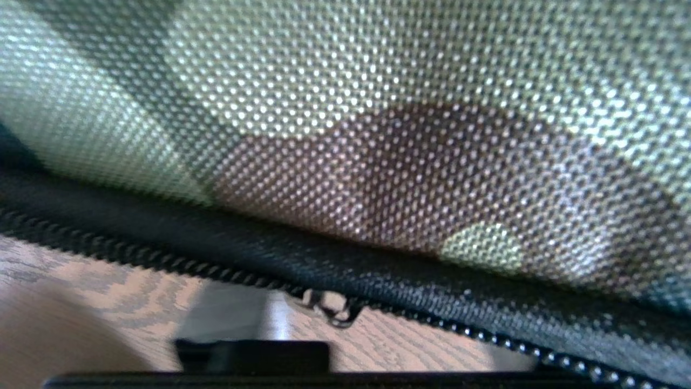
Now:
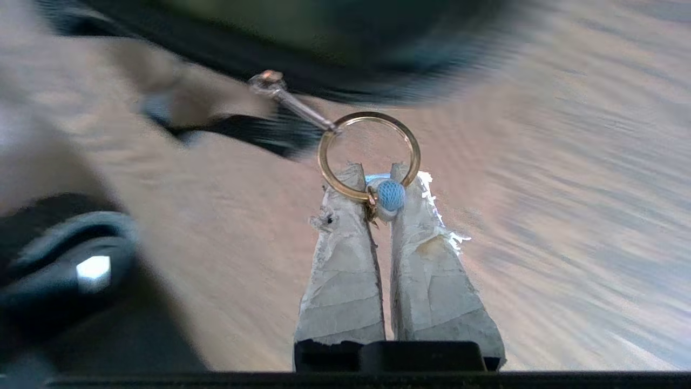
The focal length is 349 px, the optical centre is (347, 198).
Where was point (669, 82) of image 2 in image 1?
out of view
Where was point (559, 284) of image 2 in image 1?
out of view
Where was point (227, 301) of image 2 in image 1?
out of view
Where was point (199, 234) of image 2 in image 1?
out of view
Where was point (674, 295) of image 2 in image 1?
out of view
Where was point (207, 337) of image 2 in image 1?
out of view
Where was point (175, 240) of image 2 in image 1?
out of view
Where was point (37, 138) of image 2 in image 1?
[86, 311]
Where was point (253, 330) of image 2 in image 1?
out of view
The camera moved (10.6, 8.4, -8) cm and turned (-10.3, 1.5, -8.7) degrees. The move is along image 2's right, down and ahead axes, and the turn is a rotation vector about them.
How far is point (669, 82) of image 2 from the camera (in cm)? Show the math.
Match in image 1: out of view, so can't triangulate
Estimated depth: about 20.4 cm
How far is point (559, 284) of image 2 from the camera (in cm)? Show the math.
Match in image 1: out of view, so can't triangulate
Estimated depth: about 27.4 cm
